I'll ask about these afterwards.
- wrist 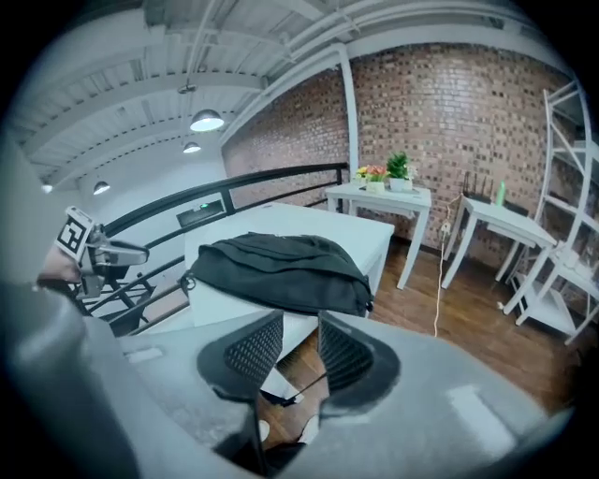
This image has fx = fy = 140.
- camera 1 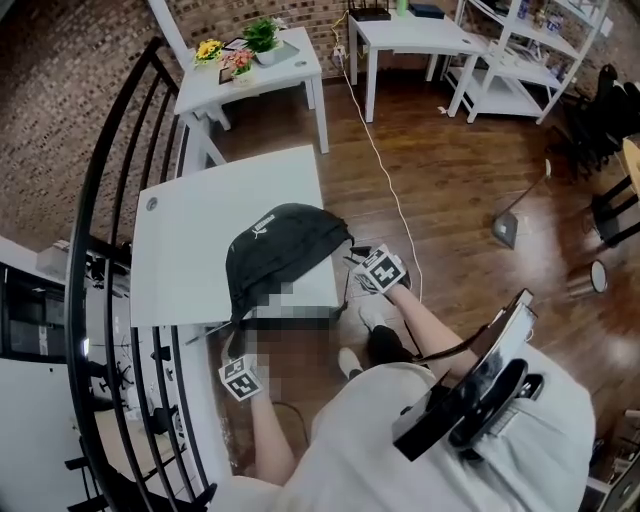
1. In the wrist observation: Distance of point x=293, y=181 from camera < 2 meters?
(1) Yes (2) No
2
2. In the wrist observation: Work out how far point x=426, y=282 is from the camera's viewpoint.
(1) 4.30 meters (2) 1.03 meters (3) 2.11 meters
2
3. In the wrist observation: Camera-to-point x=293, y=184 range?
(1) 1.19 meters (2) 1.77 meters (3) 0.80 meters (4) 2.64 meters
4
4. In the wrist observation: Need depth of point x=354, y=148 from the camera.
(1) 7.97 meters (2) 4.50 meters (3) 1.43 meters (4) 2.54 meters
3
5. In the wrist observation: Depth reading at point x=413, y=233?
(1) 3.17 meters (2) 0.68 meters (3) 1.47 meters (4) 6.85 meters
3
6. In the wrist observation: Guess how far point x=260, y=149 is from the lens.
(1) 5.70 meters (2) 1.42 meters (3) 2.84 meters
3
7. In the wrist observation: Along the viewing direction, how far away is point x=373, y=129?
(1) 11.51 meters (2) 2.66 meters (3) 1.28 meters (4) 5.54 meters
3
